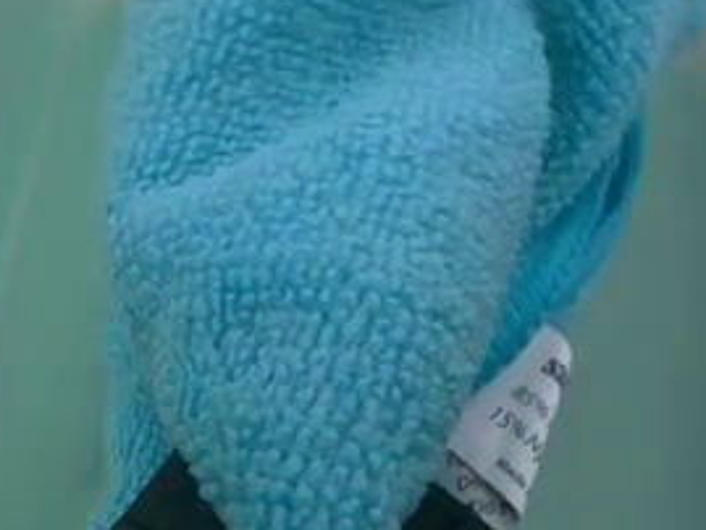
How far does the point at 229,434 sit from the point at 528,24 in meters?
0.06

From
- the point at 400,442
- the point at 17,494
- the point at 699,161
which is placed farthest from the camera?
the point at 699,161

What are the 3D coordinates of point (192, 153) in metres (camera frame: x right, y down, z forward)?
(-0.019, -0.013, 0.096)

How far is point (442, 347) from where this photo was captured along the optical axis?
8.5cm

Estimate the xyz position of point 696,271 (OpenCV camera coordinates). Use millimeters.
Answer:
(69, 2, 193)

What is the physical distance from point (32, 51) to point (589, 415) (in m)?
0.15

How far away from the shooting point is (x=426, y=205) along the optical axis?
90mm

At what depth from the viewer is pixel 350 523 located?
0.245 ft

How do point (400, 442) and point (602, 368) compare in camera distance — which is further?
point (602, 368)

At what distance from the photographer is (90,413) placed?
170mm

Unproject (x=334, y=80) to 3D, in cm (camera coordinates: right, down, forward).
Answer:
(-0.3, -2.1, 9.9)

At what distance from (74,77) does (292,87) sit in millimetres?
121

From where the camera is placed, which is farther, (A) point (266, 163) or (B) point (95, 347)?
(B) point (95, 347)

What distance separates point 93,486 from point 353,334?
4.18 inches

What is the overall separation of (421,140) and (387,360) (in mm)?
25

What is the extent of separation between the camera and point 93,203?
188mm

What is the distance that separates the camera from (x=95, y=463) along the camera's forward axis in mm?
167

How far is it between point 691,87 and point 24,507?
6.75 inches

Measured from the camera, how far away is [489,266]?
0.09 m

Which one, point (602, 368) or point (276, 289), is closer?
point (276, 289)

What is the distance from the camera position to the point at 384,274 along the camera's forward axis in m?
0.09

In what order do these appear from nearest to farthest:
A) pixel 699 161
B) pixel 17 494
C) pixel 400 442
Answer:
pixel 400 442 → pixel 17 494 → pixel 699 161

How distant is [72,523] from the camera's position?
163 mm
